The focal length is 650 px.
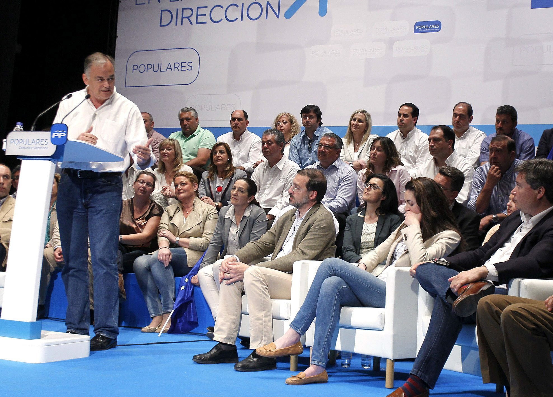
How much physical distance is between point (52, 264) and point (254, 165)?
2097mm

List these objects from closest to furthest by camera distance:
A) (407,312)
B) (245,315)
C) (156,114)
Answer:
(407,312), (245,315), (156,114)

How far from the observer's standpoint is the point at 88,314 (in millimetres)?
3602

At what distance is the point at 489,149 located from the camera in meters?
5.31

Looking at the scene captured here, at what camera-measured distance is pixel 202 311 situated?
4680 mm

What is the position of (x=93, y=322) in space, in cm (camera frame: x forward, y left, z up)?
(444, 125, -85)

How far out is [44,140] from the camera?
3.11 meters

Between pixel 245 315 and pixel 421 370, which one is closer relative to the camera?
pixel 421 370

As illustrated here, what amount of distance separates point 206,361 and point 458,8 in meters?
4.51

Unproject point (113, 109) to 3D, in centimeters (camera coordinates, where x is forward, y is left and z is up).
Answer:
(356, 90, 49)

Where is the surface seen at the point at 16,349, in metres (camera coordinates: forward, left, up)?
(3.12, 1.25, -0.73)

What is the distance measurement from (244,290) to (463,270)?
1383 mm

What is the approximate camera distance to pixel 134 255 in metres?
5.09

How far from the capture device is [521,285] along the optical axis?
8.58 feet

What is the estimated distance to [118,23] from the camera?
807cm

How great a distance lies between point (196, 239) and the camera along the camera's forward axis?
16.2ft

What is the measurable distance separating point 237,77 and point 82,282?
4.36m

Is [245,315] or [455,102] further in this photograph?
[455,102]

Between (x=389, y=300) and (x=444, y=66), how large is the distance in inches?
152

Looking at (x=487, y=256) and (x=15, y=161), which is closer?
(x=487, y=256)

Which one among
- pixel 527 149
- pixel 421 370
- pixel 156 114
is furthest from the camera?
pixel 156 114

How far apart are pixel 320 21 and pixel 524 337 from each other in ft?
17.2

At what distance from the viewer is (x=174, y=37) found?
7.79m
